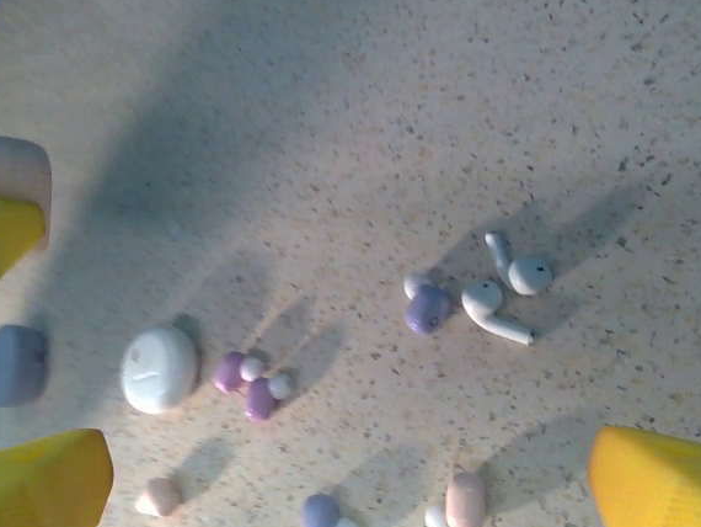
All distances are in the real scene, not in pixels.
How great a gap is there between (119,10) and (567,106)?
0.408m

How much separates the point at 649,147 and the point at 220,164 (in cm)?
23.3

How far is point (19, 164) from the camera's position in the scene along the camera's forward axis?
0.695 feet

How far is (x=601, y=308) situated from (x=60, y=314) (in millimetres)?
355

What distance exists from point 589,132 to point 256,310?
181 millimetres

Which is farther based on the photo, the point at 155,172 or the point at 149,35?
the point at 149,35

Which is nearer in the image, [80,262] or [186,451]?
[186,451]

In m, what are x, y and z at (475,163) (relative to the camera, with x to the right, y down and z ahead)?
(0.057, -0.046, 0.223)

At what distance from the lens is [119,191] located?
0.356m

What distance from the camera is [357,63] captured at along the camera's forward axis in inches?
10.81

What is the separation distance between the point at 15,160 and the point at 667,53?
11.02 inches

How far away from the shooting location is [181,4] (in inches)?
15.13

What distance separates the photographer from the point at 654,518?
0.075 m

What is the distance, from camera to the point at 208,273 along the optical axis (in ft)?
0.943

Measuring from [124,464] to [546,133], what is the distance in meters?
0.289

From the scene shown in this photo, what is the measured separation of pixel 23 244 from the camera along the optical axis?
0.679 ft

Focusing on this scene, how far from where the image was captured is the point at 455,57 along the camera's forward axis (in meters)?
0.244

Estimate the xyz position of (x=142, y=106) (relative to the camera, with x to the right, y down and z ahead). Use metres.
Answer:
(-0.162, -0.122, 0.372)

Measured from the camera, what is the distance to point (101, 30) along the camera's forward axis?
1.443 ft

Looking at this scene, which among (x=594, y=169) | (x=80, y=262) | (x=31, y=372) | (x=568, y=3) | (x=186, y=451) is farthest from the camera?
(x=80, y=262)

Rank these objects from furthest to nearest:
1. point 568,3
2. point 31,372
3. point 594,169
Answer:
point 31,372 → point 568,3 → point 594,169

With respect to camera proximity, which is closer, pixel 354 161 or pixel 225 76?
pixel 354 161

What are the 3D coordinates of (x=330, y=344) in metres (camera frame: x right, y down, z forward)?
(-0.010, 0.039, 0.234)
